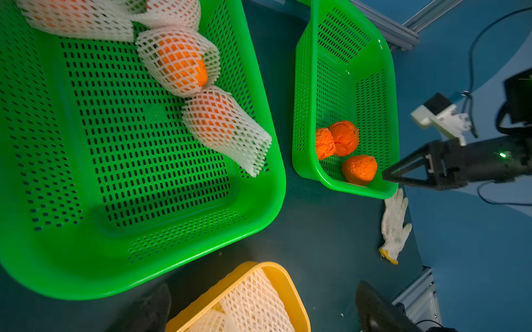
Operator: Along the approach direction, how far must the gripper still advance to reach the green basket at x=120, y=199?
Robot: around 0.138 meters
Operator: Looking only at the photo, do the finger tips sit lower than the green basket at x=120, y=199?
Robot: yes
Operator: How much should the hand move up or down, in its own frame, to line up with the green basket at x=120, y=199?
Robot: 0.044 meters down
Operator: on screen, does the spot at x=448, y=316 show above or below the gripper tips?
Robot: below
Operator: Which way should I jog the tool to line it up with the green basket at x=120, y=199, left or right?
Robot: left
